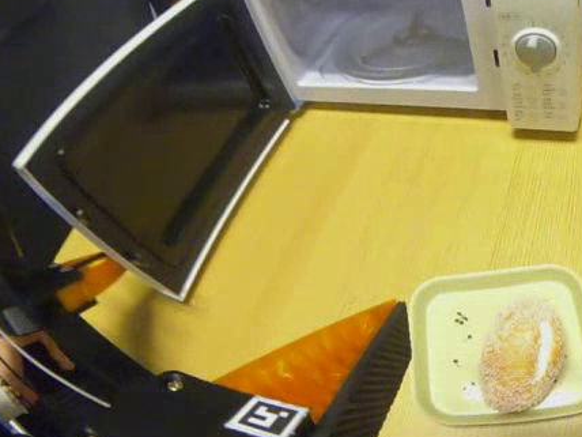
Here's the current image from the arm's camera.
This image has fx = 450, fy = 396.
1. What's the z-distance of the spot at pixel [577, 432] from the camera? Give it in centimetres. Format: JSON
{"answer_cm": 23.3}
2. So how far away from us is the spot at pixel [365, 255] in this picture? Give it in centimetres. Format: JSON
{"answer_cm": 42.1}
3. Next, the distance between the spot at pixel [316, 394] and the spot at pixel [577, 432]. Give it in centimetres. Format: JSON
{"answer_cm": 25.0}
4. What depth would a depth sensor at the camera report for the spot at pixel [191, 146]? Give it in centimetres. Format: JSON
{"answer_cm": 49.3}
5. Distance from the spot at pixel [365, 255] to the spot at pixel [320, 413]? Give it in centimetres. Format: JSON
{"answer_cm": 32.8}
